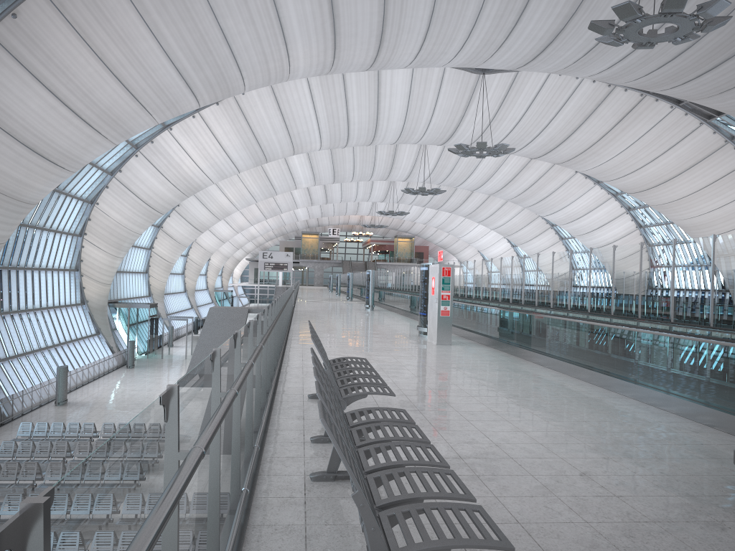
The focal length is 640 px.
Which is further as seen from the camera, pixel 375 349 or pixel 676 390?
pixel 375 349

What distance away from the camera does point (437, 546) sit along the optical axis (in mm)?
2258

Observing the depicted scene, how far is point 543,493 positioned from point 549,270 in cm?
1139

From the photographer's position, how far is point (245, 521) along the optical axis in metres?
3.58

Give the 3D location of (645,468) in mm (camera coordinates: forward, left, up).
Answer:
(4945, -2161, -1503)

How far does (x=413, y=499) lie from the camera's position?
9.06 feet

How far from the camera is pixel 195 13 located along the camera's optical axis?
2230cm

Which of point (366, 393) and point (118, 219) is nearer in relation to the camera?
point (366, 393)

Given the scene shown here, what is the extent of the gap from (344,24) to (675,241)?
60.4ft

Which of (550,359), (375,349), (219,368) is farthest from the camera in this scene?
(375,349)

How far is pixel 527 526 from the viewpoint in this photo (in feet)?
12.1

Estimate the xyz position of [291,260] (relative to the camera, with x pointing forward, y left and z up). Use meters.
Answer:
(29.45, 3.54, 0.68)

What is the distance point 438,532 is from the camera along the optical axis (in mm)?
2372

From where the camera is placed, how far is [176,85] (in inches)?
995

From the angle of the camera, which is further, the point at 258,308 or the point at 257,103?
the point at 257,103

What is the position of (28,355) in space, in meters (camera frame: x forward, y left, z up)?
(32.40, 17.26, -4.07)

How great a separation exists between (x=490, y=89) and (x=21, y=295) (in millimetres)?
29732

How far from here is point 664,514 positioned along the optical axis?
3959 mm

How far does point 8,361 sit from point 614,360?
2919 cm

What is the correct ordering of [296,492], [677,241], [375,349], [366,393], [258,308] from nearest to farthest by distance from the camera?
[296,492] → [366,393] → [677,241] → [375,349] → [258,308]

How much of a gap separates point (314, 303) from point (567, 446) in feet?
99.4

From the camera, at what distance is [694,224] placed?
48718 mm

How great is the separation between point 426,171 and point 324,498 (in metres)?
60.1
